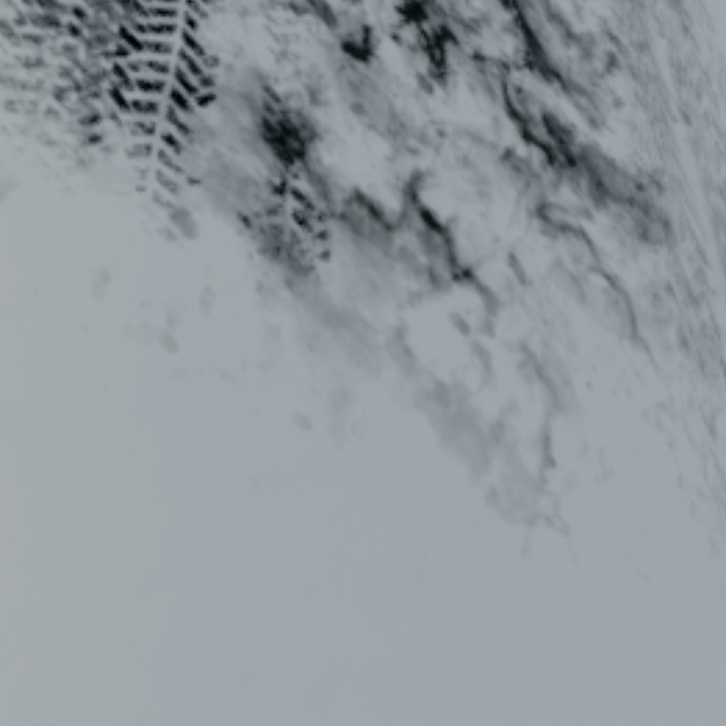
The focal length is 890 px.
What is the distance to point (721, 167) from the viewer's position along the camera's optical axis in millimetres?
4442

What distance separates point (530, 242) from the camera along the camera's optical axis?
3147 millimetres

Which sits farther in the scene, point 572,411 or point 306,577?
point 572,411

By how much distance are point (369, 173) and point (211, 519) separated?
4.00 ft

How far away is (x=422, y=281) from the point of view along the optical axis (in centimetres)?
269

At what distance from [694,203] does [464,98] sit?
1473mm

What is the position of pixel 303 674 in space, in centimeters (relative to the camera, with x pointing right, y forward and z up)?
(-13, 202, -65)

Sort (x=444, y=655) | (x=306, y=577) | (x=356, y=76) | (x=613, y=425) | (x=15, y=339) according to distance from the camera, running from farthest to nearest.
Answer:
(x=613, y=425)
(x=356, y=76)
(x=444, y=655)
(x=306, y=577)
(x=15, y=339)

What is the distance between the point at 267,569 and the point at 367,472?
0.40 meters

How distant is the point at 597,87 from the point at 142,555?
119 inches

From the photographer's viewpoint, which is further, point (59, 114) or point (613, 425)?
point (613, 425)

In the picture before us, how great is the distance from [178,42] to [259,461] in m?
1.18

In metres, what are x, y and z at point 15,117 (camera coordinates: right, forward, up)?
(-0.81, 1.97, 0.57)

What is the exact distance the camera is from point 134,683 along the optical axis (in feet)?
5.84

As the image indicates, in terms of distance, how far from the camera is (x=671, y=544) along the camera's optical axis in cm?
305

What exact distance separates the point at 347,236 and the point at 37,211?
3.02 feet

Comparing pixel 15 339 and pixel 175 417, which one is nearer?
pixel 15 339

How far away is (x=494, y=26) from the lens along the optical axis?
3.51 m

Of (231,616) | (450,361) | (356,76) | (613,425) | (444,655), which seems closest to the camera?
(231,616)

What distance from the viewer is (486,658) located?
237cm

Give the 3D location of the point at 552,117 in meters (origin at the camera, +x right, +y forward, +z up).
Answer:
(0.77, 3.54, 1.01)

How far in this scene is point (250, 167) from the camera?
7.83 feet

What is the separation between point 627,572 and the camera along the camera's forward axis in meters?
2.86
